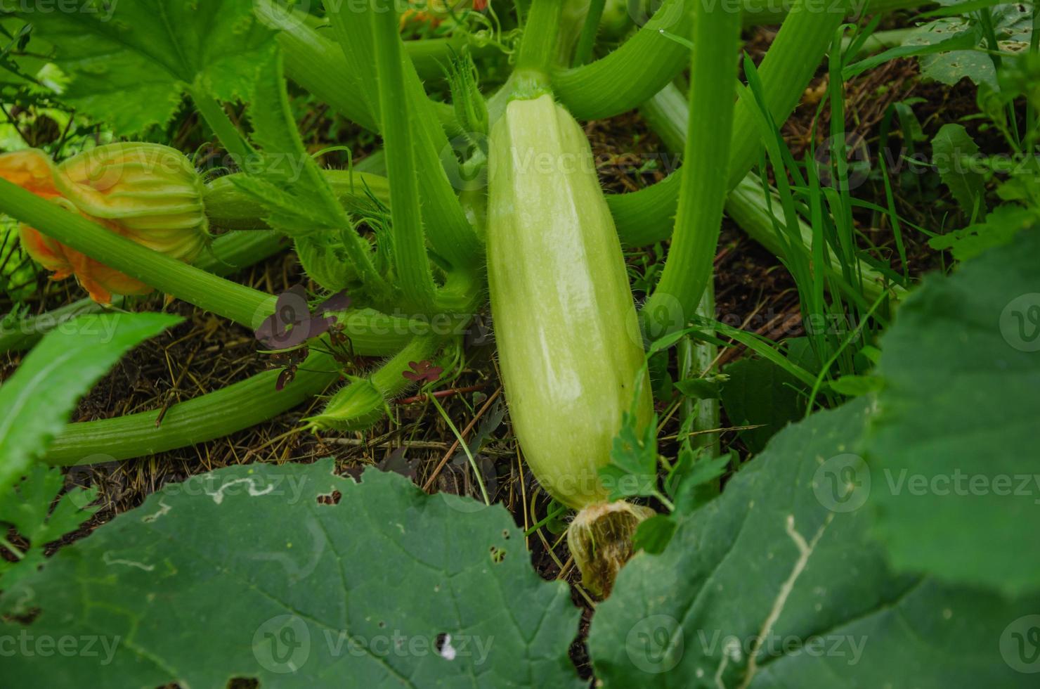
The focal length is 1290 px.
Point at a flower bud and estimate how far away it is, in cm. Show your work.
Position in the image: (140, 195)
Endpoints: (67, 160), (207, 227)
Size in the image = √((207 − 67)² + (227 − 160)²) = 155 px
Real size ≈ 7.4 cm
Distance from the camera = focal length × real size / size in the image = 1290 × 7.4 / 155 = 61.6 cm
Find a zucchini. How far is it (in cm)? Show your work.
Position in the image: (561, 303)
Endpoints: (533, 99), (599, 586)
Size in the image = √((599 − 533)² + (586 − 99)²) = 491 px
Real size ≈ 22.1 cm
Distance from the camera = focal length × real size / size in the image = 1290 × 22.1 / 491 = 58.1 cm
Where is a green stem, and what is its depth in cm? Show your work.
Position in the image: (225, 403)
Endpoints: (47, 462), (415, 328)
Size in the image = √((415 − 47)² + (462 − 328)²) = 392 px
Real size ≈ 20.3 cm
Distance from the camera = focal length × real size / size in the image = 1290 × 20.3 / 392 = 66.8 cm
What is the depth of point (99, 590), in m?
0.470
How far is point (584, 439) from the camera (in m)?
0.555
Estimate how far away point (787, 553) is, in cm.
45.7
